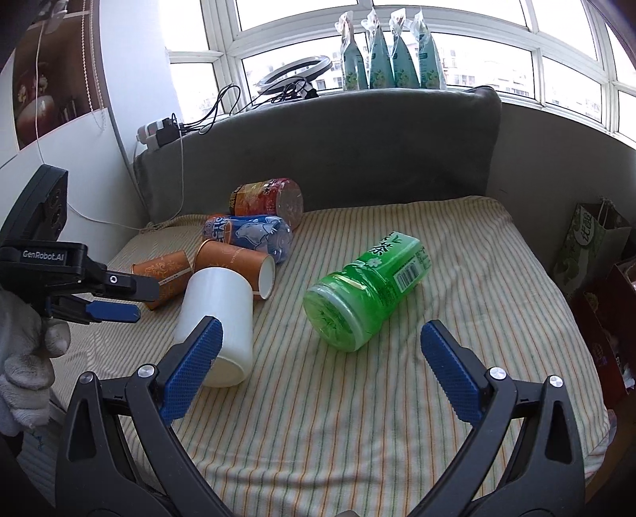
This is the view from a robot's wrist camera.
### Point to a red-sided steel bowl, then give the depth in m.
This photo doesn't show any red-sided steel bowl.

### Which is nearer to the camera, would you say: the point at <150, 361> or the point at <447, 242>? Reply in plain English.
The point at <150, 361>, it seems.

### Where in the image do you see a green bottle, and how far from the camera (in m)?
<366, 290>, 0.178 m

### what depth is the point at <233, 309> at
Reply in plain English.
About 0.192 m.

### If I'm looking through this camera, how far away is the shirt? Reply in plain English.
I can't find the shirt in this picture.

